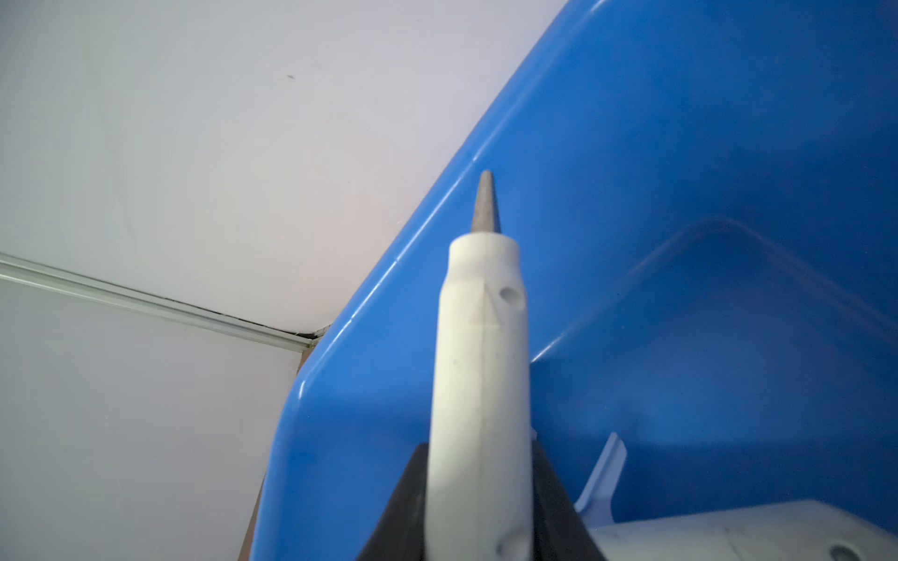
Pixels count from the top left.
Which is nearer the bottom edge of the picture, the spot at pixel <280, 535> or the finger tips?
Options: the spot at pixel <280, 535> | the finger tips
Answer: the spot at pixel <280, 535>
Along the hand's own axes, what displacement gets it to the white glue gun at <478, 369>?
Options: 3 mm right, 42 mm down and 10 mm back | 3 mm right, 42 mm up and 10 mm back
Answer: 3 mm right, 42 mm up and 10 mm back
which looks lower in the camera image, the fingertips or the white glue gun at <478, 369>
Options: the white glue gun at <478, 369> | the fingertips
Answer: the fingertips
